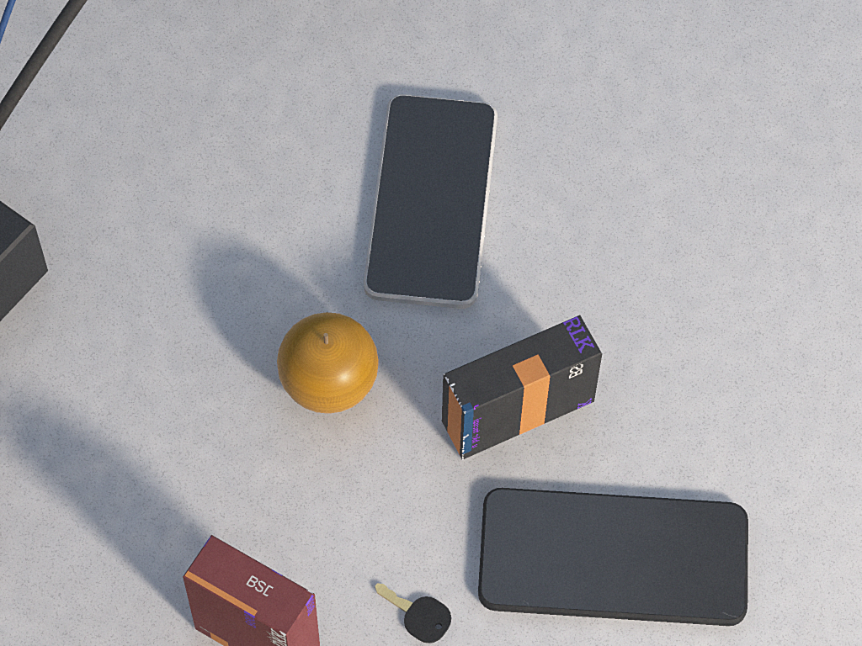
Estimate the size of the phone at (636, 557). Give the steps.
True span ~ 15.4 cm
Edge pixels: (481, 548), (747, 565)
Span in the image = sqrt((747 - 481)**2 + (565 - 548)**2) = 267 px
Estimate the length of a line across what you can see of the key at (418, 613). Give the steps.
True span ~ 4.9 cm
Edge pixels: (376, 585), (446, 631)
Span in the image = sqrt((446 - 376)**2 + (631 - 585)**2) = 84 px
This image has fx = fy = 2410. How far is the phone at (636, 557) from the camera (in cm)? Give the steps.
Depth = focal length * true span / span in the image = 2410 * 15.4 / 267 = 139.0 cm
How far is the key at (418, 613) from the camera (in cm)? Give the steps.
Depth = focal length * true span / span in the image = 2410 * 4.9 / 84 = 140.6 cm
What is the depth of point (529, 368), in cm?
138.3
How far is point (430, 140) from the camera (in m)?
1.519
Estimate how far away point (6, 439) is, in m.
1.435
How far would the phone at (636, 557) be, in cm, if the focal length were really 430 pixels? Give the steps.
Depth = focal length * true span / span in the image = 430 * 15.4 / 267 = 24.8 cm
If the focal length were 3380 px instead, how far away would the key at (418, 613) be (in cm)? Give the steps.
Depth = focal length * true span / span in the image = 3380 * 4.9 / 84 = 197.2 cm
